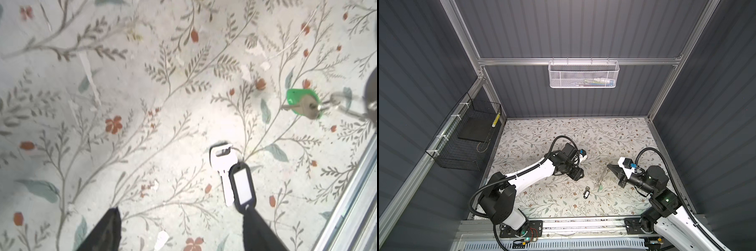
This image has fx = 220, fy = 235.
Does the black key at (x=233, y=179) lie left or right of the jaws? Right.
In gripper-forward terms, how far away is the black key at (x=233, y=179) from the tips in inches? 3.4 inches.
